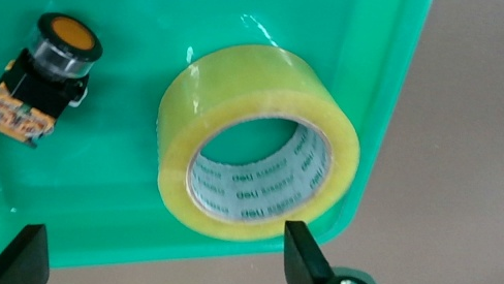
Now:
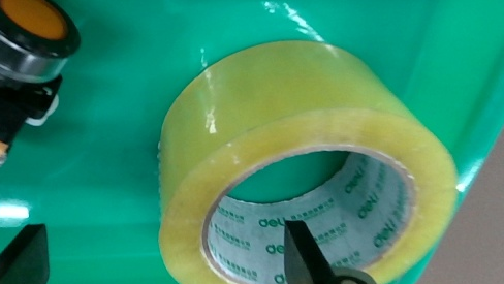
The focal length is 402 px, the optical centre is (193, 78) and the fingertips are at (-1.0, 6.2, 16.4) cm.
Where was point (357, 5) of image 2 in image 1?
[294, 19]
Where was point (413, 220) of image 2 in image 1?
[332, 166]
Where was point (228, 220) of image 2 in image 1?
[209, 176]
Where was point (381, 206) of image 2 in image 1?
[315, 159]
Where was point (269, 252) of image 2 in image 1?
[238, 197]
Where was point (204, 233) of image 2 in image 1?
[188, 177]
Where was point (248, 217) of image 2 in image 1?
[224, 174]
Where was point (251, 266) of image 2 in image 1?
[224, 205]
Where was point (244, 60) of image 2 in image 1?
[214, 59]
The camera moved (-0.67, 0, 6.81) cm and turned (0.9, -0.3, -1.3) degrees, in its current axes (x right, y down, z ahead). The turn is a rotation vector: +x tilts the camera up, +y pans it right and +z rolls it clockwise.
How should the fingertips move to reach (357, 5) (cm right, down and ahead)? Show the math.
Match in image 1: (294, 19)
Lens distortion: small
With the camera's turn undone = (294, 19) rotated by (-0.9, 0.3, 1.3) degrees = (297, 28)
Disparity in x = 297 − 357 = -60 px
Pixels from centre = 297 − 193 = 104 px
Depth = (focal length × move right − pixels from centre × move ahead) ÷ disparity = (402 × (-0.67) − 104 × 6.81) ÷ (-60) = (-269.34 − 708.24) ÷ (-60) = -977.58 ÷ (-60) = 16.3 cm
Right of the camera = (x − centre x) × depth ÷ focal length = (357 − 193) × 16.3 ÷ 402 = 6.6 cm
Down from the camera = (y − centre y) × depth ÷ focal length = (5 − 78) × 16.3 ÷ 402 = -3.0 cm
From the fingertips = (right, down, depth) − fingertips = (6.6, -3.0, 16.3) − (-1.0, 6.2, 16.4) = (7.6, -9.2, -0.1) cm
Between the fingers? no
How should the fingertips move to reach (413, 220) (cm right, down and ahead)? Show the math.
Match in image 1: (332, 166)
Lens distortion: small
With the camera's turn undone = (332, 166) rotated by (-0.9, 0.3, 1.3) degrees = (333, 176)
Disparity in x = 333 − 413 = -80 px
Pixels from centre = 333 − 193 = 140 px
Depth = (focal length × move right − pixels from centre × move ahead) ÷ disparity = (402 × (-0.67) − 140 × 6.81) ÷ (-80) = (-269.34 − 953.4) ÷ (-80) = -1222.74 ÷ (-80) = 15.3 cm
Right of the camera = (x − centre x) × depth ÷ focal length = (413 − 193) × 15.3 ÷ 402 = 8.4 cm
Down from the camera = (y − centre y) × depth ÷ focal length = (220 − 78) × 15.3 ÷ 402 = 5.4 cm
From the fingertips = (right, down, depth) − fingertips = (8.4, 5.4, 15.3) − (-1.0, 6.2, 16.4) = (9.4, -0.8, -1.1) cm
Between the fingers? no
